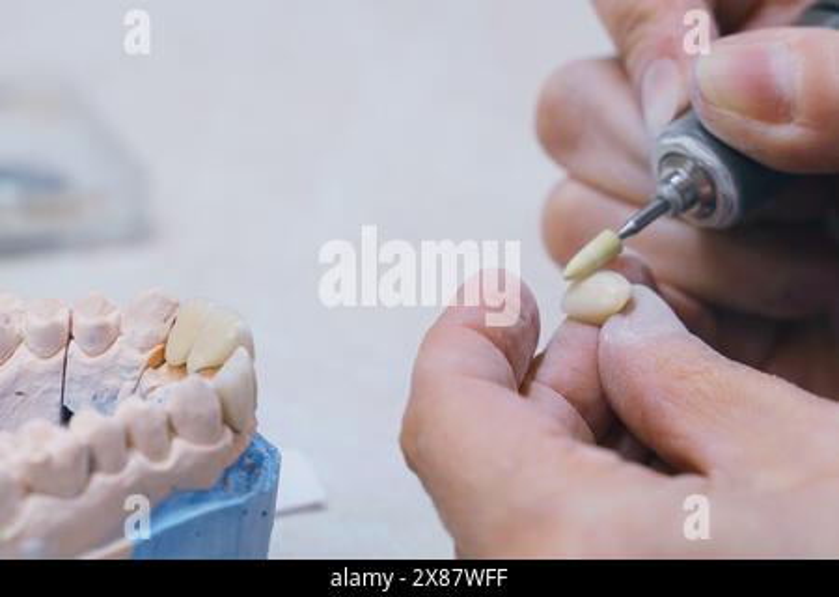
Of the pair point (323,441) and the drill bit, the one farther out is point (323,441).
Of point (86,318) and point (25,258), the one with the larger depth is point (25,258).
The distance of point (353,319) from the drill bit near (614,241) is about 107 millimeters.
